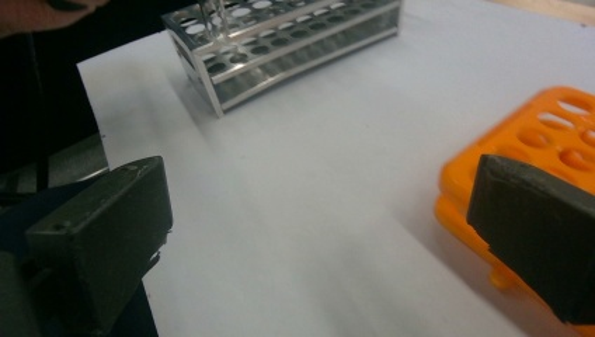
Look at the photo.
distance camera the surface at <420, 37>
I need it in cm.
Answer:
The depth is 36.1 cm.
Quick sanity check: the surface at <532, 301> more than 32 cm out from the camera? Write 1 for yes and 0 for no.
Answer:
0
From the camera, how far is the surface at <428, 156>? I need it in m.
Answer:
0.239 m, roughly.
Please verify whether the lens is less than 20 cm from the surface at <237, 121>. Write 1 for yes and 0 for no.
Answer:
0
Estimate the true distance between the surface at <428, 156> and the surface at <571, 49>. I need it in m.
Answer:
roughly 0.217 m
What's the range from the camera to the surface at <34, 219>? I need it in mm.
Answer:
Estimated at 303 mm.
